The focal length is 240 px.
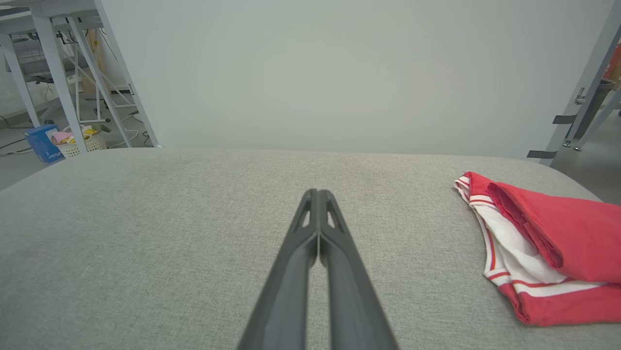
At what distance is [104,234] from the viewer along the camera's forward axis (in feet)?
0.98

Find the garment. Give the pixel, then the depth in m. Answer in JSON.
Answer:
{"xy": [548, 243], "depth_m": 0.208}

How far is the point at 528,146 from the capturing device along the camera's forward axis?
566mm

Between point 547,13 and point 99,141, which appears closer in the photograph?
point 547,13

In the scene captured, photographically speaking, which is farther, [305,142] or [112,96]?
[112,96]

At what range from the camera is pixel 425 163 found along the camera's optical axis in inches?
16.77

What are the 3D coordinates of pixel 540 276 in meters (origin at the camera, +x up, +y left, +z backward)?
(-0.091, -0.206, -0.202)

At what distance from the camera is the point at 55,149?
146.6 centimetres

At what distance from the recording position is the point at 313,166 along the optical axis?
42.6 cm

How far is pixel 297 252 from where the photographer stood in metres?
0.07

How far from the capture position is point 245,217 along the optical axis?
0.31 meters

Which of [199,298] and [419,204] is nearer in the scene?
[199,298]

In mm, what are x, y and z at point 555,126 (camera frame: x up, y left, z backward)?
(112, -578, -531)

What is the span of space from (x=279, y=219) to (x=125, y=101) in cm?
306.1

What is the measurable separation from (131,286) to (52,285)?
3.83 inches

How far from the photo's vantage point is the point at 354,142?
67.0 centimetres

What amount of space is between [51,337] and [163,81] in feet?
2.31

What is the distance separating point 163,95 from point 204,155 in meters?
0.42
